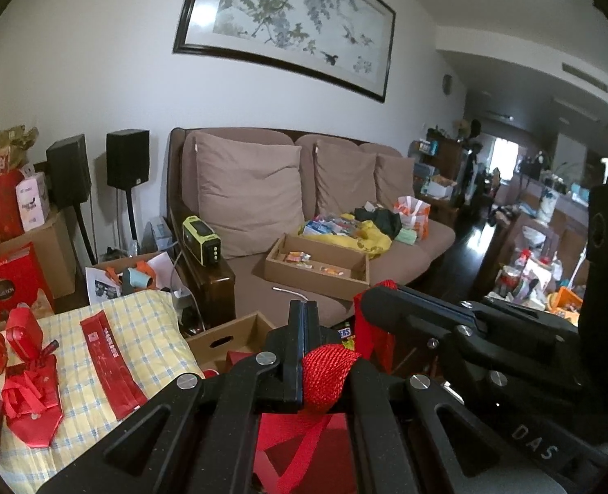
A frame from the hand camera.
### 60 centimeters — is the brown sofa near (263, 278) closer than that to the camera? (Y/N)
N

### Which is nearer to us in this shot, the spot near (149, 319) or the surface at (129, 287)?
The spot near (149, 319) is nearer the lens.

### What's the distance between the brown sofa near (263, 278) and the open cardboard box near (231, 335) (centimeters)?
It comes to 33.6 centimeters.

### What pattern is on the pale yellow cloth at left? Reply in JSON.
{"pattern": "plaid"}

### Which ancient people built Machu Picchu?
Machu Picchu was built by the Inca.

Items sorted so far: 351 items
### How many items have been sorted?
So far, 351 items have been sorted.

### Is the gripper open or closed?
Closed, holding red fabric

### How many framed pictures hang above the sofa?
There is one framed picture above the sofa.

